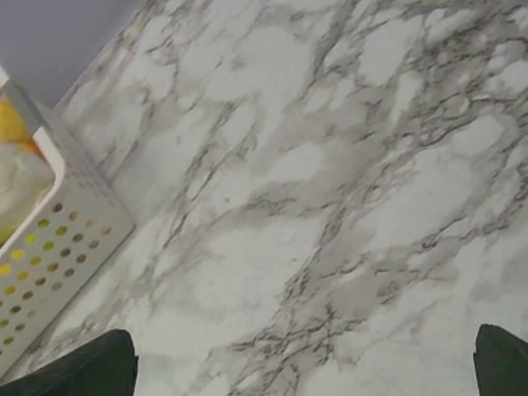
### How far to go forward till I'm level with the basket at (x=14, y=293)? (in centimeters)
roughly 18.1 centimeters

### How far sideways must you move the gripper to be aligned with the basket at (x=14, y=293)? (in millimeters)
left by 224 millimeters

